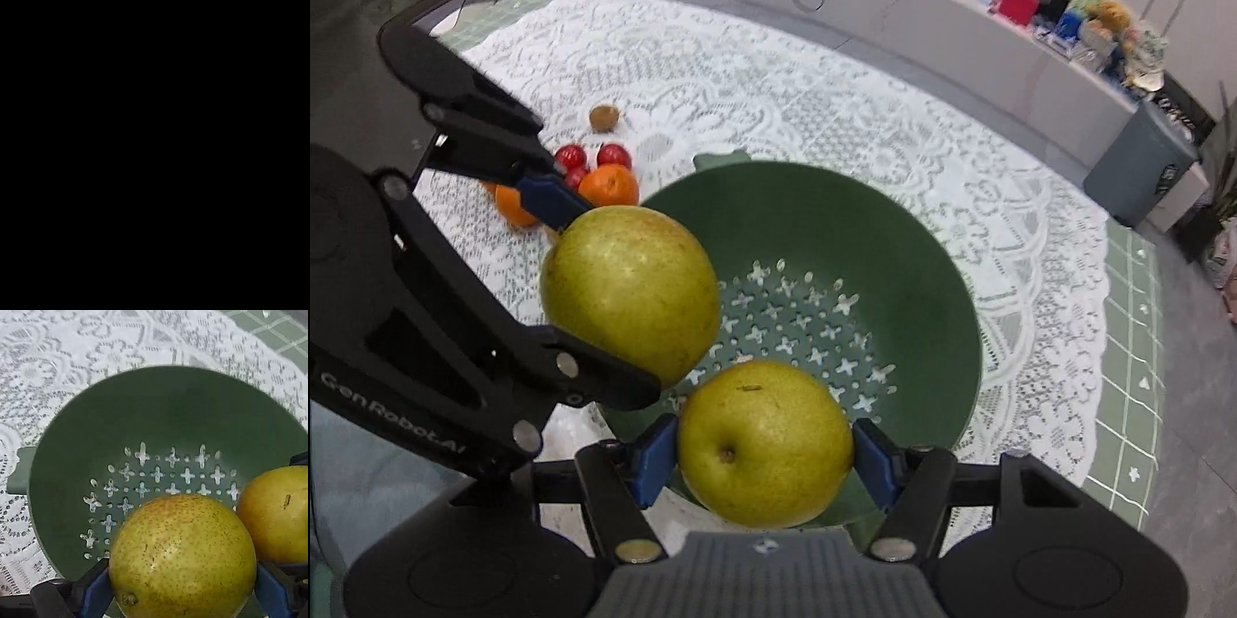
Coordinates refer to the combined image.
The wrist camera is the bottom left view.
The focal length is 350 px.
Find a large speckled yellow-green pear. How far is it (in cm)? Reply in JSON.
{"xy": [182, 564], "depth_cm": 11.8}
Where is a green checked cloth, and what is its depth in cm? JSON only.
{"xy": [261, 315], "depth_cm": 46.7}
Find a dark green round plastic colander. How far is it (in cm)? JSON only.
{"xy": [75, 469], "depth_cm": 25.2}
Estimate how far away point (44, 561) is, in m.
0.252
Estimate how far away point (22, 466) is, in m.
0.199
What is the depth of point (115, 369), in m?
0.367
